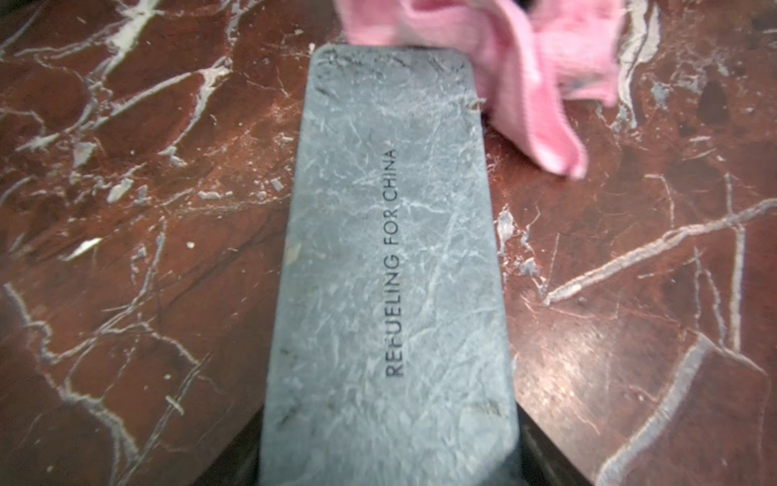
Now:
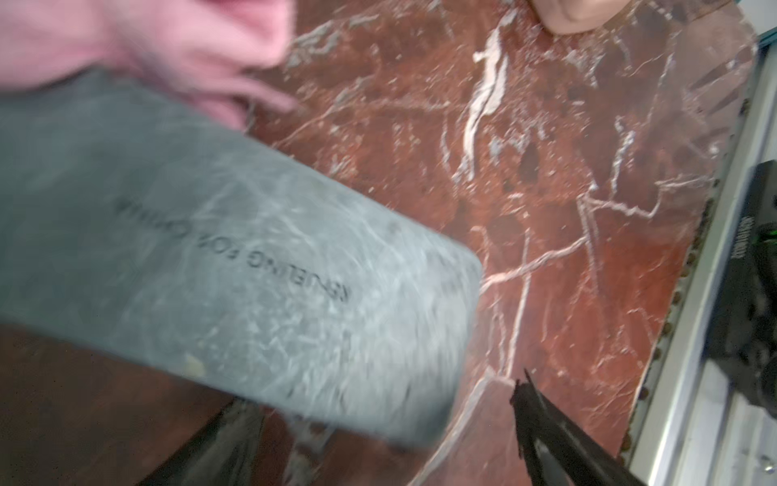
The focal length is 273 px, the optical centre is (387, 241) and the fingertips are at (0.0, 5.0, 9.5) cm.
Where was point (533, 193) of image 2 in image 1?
[726, 134]
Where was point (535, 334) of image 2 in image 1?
[770, 300]
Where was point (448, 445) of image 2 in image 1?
[661, 421]
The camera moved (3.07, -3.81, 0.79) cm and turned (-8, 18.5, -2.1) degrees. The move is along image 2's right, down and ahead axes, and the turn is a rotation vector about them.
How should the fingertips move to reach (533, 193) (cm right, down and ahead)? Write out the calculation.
Match in image 1: (726, 134)
Lens distortion: small
With the camera's turn undone = (726, 134) rotated by (8, -18.5, 2.1) degrees = (575, 132)
Shift in y = 132 - 193 = -61 px
Pixels from centre = 132 - 241 = -109 px
Depth = (focal length · move down - pixels from centre · move ahead) / shift = (273 · (-3.81) - (-109) · 0.79) / (-61) = (-1040.13 - (-86.11)) / (-61) = -954.02 / (-61) = 15.6 cm
Right of the camera ≈ 8.3 cm
Down from the camera ≈ -2.5 cm
From the fingertips = (right, down, depth) - fingertips = (8.3, -2.5, 15.6) - (0.0, 5.0, 9.5) = (8.3, -7.5, 6.1) cm
Between the fingers? no
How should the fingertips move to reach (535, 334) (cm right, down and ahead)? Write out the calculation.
Match in image 1: (770, 300)
Lens distortion: small
With the camera's turn undone = (770, 300) rotated by (8, -18.5, 2.1) degrees = (581, 258)
Shift in y = 258 - 334 = -76 px
Pixels from centre = 258 - 241 = 17 px
Depth = (focal length · move down - pixels from centre · move ahead) / shift = (273 · (-3.81) - 17 · 0.79) / (-76) = (-1040.13 - 13.43) / (-76) = -1053.56 / (-76) = 13.9 cm
Right of the camera ≈ 7.6 cm
Down from the camera ≈ 4.4 cm
From the fingertips = (right, down, depth) - fingertips = (7.6, 4.4, 13.9) - (0.0, 5.0, 9.5) = (7.6, -0.6, 4.4) cm
Between the fingers? no
